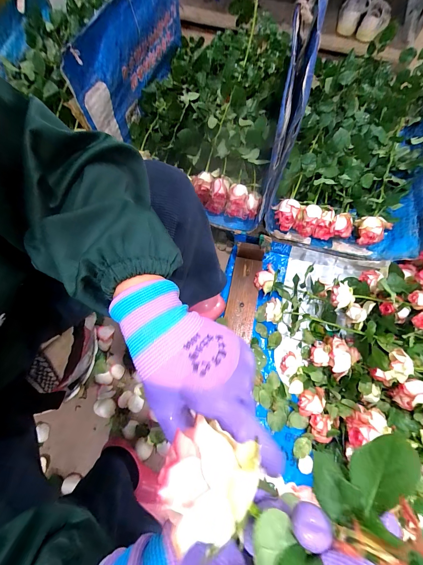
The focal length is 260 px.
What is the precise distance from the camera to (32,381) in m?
0.47

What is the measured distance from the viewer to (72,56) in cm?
46.1

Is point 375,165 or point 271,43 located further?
point 271,43

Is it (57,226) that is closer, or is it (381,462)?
(381,462)

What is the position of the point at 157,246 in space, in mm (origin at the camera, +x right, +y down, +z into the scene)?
(-52, -35, 249)

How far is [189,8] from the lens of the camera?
1276 mm

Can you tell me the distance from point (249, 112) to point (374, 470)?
0.77 metres

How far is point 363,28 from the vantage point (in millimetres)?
1057

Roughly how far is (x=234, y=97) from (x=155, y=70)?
256 mm

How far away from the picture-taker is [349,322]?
2.038ft

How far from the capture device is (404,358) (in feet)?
1.77

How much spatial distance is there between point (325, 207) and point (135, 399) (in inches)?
25.71

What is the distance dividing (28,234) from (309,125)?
0.68 metres

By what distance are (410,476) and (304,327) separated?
1.847 feet

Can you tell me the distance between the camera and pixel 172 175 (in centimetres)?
33.5

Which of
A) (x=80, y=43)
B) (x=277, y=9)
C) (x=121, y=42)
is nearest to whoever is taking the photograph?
(x=80, y=43)

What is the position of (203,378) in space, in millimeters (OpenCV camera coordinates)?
(-6, 69, 188)

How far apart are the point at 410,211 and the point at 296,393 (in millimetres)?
552

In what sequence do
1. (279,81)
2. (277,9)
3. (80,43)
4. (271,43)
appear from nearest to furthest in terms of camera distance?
(80,43) < (279,81) < (271,43) < (277,9)

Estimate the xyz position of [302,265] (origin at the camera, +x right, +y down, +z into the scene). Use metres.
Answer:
(0.269, -0.049, 0.760)

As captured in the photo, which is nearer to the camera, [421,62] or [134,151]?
[134,151]

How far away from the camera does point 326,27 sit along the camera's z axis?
105.6 centimetres

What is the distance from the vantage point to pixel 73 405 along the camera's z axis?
63.8cm
